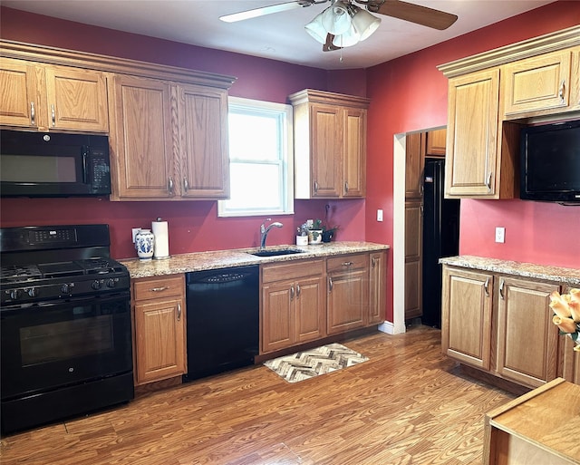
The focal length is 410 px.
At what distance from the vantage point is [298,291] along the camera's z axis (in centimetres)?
368

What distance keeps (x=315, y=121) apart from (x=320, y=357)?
2.23 m

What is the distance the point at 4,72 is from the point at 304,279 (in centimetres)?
264

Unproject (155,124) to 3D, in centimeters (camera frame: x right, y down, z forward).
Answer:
(-103, -82, 317)

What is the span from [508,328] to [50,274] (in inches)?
121

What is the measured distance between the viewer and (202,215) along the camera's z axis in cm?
377

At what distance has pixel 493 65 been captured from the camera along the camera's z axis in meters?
2.99

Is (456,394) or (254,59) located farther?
(254,59)

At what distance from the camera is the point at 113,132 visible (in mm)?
3000

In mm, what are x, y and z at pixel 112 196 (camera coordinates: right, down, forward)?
(-1300, -266, 3041)

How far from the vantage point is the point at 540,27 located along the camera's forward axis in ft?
9.78

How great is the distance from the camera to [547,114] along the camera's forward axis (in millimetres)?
2750

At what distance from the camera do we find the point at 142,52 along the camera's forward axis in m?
3.41

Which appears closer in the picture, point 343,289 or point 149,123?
point 149,123

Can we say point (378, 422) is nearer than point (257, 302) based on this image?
Yes

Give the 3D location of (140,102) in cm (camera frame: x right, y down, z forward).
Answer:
(-112, -97, 309)

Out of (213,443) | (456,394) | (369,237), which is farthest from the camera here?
(369,237)

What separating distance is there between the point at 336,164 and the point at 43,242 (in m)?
2.68

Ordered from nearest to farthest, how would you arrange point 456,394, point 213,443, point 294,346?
point 213,443 → point 456,394 → point 294,346

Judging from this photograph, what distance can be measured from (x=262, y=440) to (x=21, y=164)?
2.31 m

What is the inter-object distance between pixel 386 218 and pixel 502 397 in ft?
6.37

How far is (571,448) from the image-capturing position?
136 centimetres

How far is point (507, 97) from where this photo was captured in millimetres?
2930
